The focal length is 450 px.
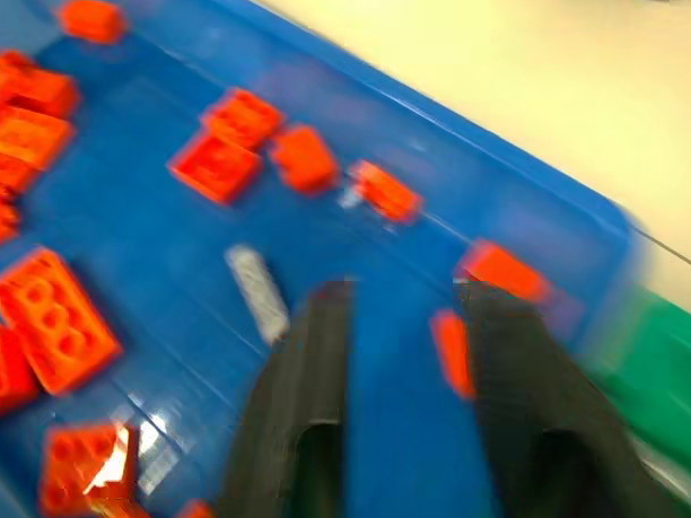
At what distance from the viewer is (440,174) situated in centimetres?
22.5

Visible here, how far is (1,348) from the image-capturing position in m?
0.182

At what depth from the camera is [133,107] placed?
254mm

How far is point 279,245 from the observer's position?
0.718ft

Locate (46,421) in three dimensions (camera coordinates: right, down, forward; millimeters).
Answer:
(-123, 67, 180)

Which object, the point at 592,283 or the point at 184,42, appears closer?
the point at 592,283

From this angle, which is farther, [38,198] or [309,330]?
[38,198]

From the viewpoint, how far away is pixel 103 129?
0.248 metres

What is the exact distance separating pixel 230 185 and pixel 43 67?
5.99 inches

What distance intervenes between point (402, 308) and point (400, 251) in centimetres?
2.8

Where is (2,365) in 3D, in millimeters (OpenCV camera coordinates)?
(-140, 44, 178)

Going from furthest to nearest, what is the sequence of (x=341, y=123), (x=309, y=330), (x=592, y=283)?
1. (x=341, y=123)
2. (x=592, y=283)
3. (x=309, y=330)

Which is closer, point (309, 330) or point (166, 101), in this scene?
point (309, 330)

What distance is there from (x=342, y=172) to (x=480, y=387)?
17.4 centimetres

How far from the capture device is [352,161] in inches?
9.20

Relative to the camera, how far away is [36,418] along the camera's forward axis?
180 mm

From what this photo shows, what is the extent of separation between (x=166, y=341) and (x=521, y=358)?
0.552ft

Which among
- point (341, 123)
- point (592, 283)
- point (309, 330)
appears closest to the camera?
point (309, 330)

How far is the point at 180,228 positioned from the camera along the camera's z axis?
222 mm

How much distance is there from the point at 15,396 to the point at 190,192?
11.9 cm

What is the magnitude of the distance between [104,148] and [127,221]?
2.02 inches

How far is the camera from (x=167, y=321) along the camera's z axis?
7.94 inches

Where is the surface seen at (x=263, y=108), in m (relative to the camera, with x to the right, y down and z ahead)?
(-0.045, -0.083, 0.246)
